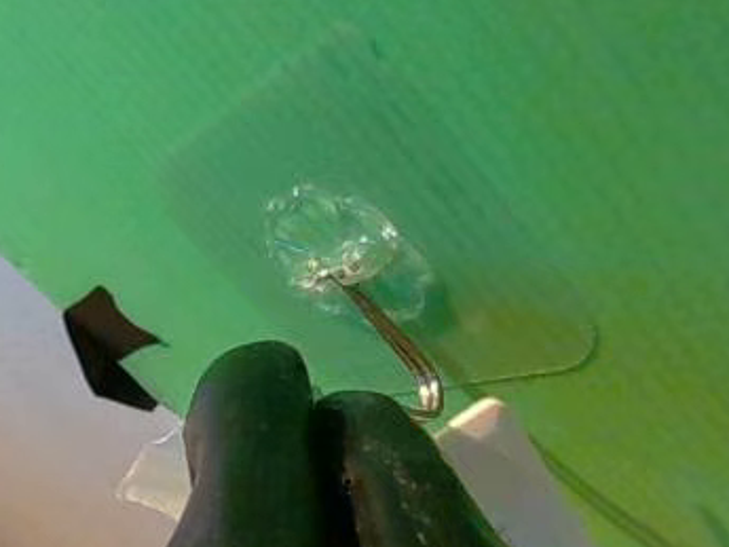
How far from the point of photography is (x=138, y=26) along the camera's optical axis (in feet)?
0.354

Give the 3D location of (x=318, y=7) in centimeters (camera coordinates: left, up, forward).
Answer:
(0.5, 2.8, 9.5)

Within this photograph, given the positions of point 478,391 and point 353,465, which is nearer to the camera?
point 353,465

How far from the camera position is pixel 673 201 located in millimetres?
92

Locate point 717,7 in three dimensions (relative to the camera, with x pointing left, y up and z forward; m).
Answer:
(-0.029, 0.022, 0.079)

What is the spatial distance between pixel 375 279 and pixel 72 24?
2.09 inches

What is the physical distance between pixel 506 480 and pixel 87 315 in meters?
0.106

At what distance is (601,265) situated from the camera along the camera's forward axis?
10.1 cm

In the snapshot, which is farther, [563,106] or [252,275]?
[252,275]

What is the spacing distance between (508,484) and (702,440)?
24 millimetres

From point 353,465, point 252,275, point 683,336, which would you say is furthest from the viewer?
point 252,275

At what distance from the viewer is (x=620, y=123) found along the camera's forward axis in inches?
3.49

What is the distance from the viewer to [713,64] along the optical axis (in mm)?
82

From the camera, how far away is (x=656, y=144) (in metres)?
0.089

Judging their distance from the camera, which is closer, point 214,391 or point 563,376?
point 214,391

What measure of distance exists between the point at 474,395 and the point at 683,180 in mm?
47

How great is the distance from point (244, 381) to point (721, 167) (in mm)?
50

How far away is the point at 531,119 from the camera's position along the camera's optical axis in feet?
0.303

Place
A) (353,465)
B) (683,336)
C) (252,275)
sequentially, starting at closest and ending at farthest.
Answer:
(353,465)
(683,336)
(252,275)

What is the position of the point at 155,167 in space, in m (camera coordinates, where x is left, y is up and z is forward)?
(0.031, 0.016, 0.125)

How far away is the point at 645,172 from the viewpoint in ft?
0.298

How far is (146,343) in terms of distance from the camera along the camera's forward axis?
6.99 inches
